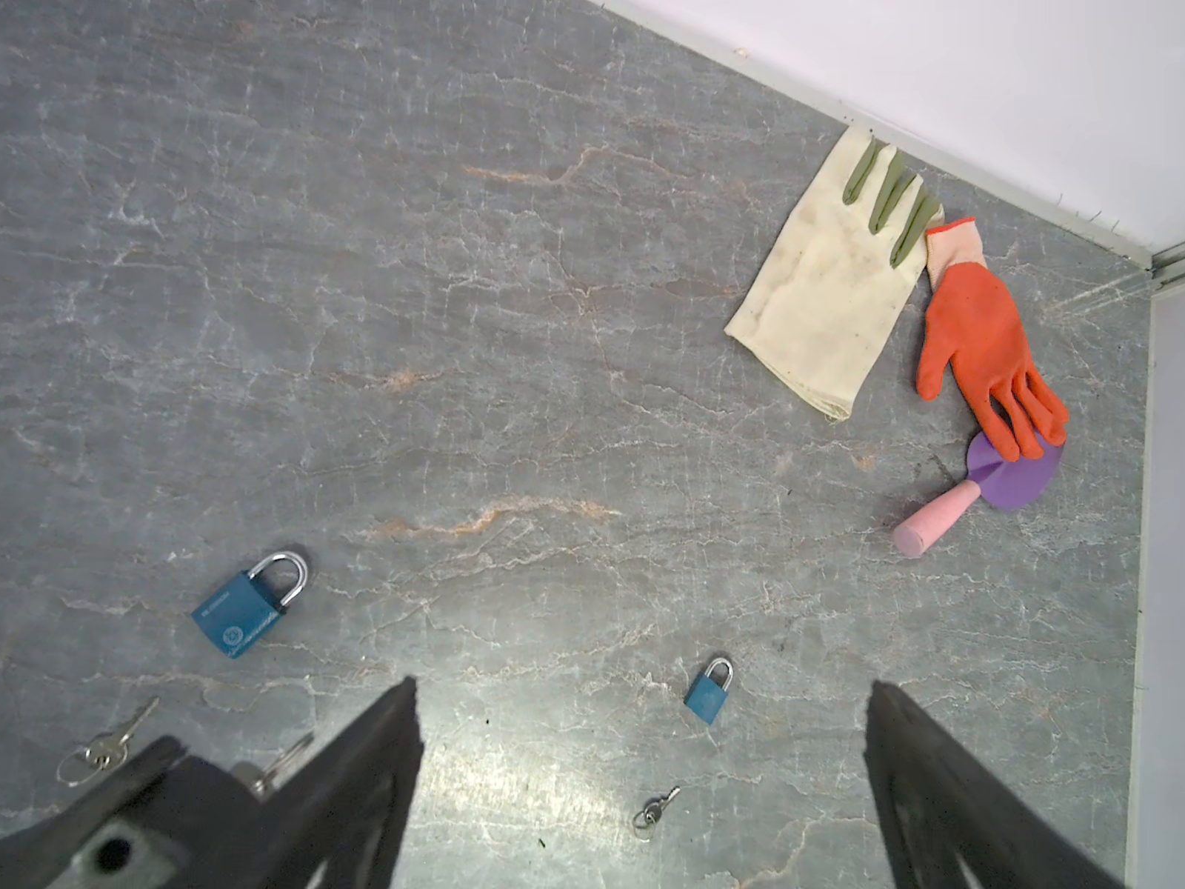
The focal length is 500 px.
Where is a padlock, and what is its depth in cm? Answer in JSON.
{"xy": [242, 609], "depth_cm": 31.1}
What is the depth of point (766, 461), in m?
0.42
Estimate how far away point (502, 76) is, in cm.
42.3
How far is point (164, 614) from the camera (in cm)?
31.4
